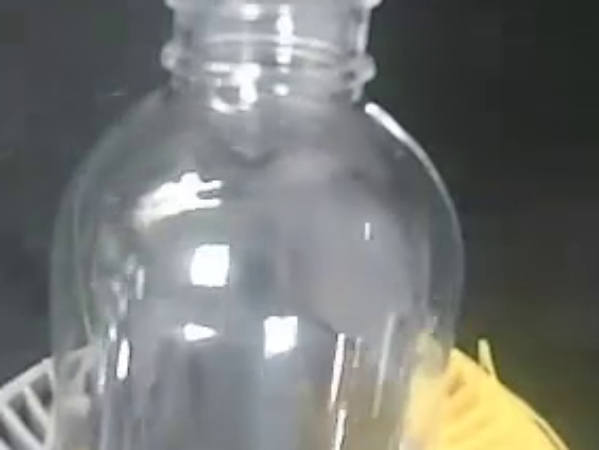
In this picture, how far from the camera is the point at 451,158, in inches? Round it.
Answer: About 6 in from the camera.
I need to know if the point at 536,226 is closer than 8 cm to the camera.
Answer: no
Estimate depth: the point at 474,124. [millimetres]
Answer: Estimated at 157 mm.
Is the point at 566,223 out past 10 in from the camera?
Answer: no
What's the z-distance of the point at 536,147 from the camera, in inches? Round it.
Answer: 6 in, roughly.
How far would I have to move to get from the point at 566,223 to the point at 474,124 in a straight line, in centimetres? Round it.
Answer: My estimate is 2 cm.
